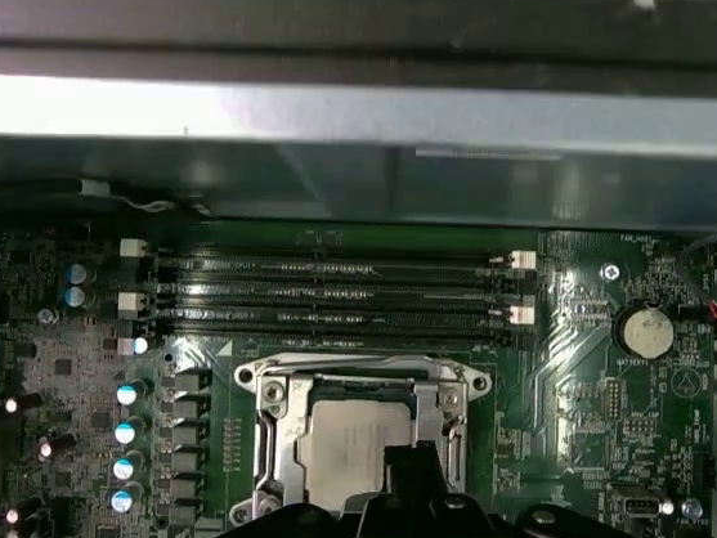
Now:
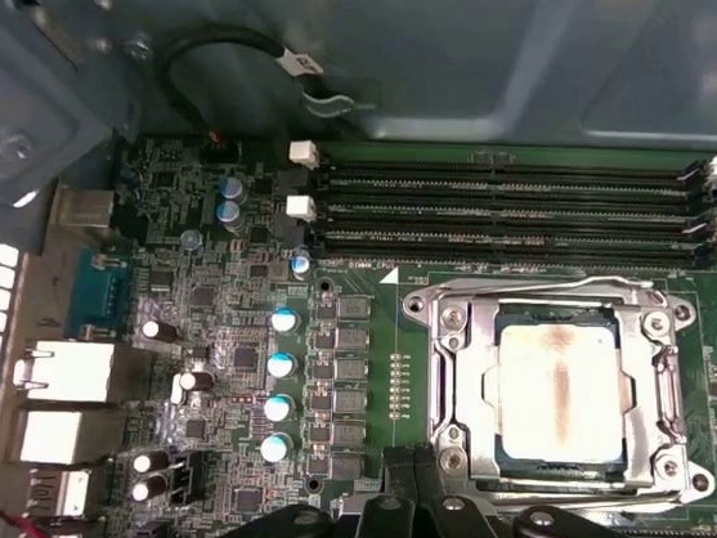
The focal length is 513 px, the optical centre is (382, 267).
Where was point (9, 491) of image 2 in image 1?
out of view
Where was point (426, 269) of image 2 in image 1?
[257, 342]
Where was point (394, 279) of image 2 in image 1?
[228, 352]
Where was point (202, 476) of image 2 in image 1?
[70, 517]
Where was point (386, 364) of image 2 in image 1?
[221, 426]
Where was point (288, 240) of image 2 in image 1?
[121, 331]
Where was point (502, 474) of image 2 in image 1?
hidden
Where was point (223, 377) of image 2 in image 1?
[83, 437]
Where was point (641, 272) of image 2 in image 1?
[449, 345]
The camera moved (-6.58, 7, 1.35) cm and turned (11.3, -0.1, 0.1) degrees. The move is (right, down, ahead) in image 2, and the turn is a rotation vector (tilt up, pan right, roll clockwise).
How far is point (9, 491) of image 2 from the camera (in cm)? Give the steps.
Match in image 1: out of view, so can't triangulate
Estimated depth ≈ 14.2 cm
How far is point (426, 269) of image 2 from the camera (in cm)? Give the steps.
Match in image 1: (257, 342)
Lens distortion: small
Corrected for the turn = (257, 342) rotated by (-11.3, 0.1, -0.1) degrees = (252, 450)
Disparity in y = 450 − 269 = 181 px
Pixels from centre = 450 − 267 = 183 px
Depth = (focal length × move down − pixels from centre × move ahead) / disparity = (513 × 7 − 183 × 1.35) / 181 = (3591 − 247.05) / 181 = 3343.95 / 181 = 18.5 cm
